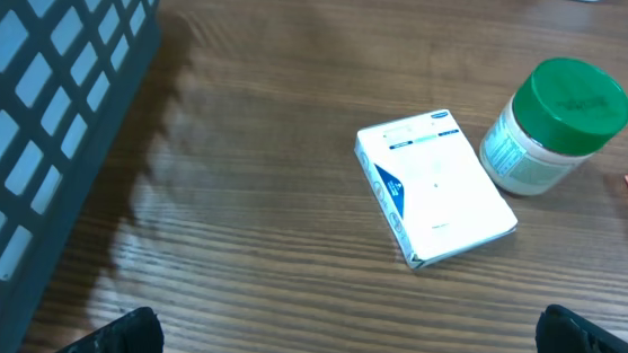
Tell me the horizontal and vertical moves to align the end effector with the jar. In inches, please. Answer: 5.3 in right and 0.8 in up, then it's aligned.
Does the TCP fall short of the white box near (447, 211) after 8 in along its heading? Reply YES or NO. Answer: NO
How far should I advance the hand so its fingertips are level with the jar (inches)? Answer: Roughly 6.2 in ahead of the tips.
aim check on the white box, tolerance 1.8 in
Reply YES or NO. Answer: NO
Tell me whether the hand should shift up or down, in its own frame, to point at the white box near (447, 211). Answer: For pointing at the white box near (447, 211), the required vertical shift in the gripper frame is down.
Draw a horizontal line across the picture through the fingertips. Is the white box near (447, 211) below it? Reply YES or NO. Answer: NO.
